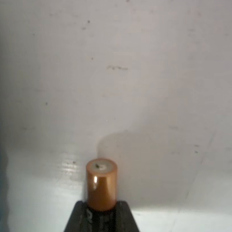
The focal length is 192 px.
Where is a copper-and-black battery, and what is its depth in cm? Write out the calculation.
Pixel: (101, 184)
Opposite edges: (86, 215), (115, 215)
Size in the image = 115 - 86 = 29 px
Real size ~ 1.3 cm
Depth = focal length * real size / size in the image = 192 * 1.3 / 29 = 8.6 cm
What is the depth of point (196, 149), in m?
0.085
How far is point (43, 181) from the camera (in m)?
0.100
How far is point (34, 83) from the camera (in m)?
0.084
